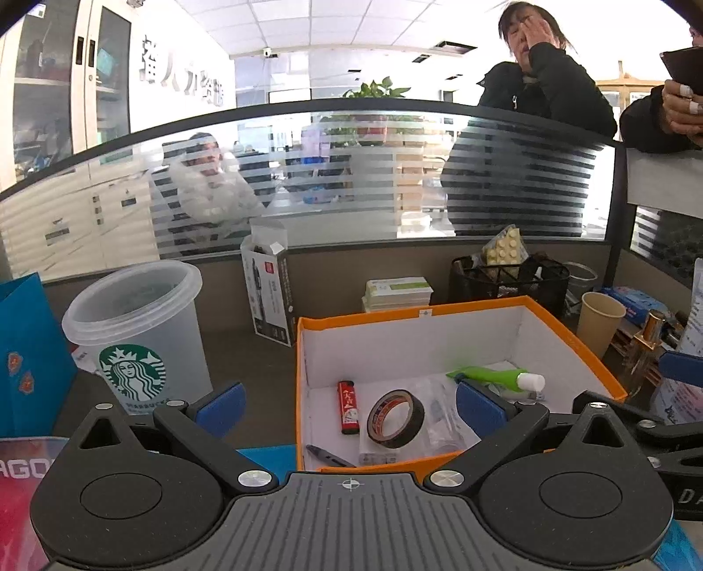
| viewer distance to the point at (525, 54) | 556 millimeters. |
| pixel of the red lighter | (348, 406) |
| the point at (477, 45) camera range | 3339 millimeters. |
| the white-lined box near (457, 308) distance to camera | 370 millimeters. |
